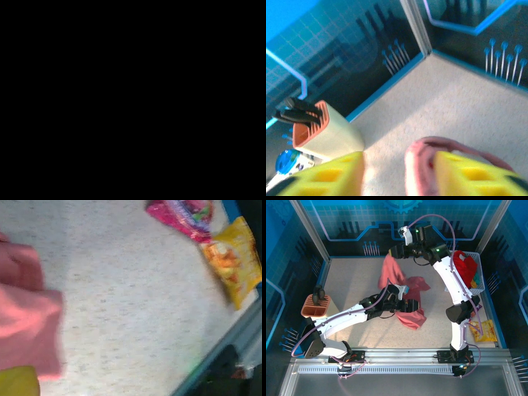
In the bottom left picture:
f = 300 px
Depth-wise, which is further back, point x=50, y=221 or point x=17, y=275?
point x=50, y=221

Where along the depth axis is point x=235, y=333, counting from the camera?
20.1 in

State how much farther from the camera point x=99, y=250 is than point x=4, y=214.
2.7 in

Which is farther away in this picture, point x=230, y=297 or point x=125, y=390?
point x=230, y=297

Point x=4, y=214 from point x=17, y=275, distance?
2.5 in

